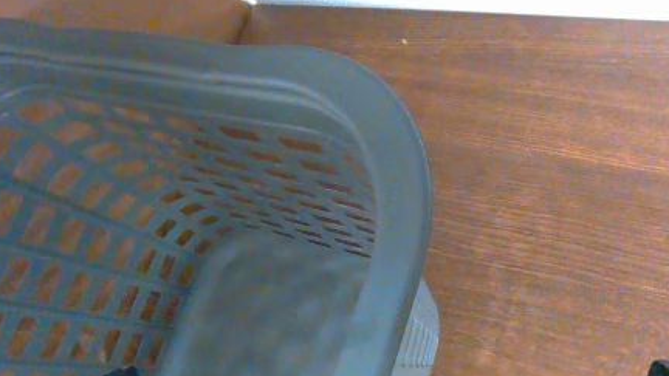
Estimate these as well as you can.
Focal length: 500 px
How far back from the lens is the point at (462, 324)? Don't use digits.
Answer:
Sixteen inches
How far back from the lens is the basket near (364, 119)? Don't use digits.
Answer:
Seven inches
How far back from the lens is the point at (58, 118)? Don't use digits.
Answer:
Thirteen inches
